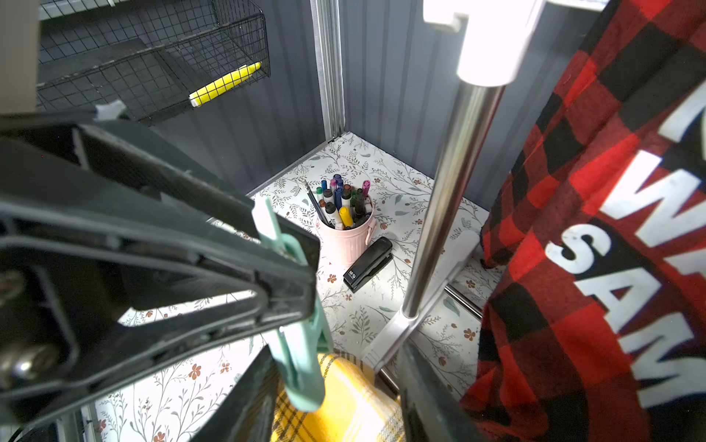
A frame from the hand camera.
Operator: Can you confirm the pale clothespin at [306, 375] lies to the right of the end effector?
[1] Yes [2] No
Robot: 2
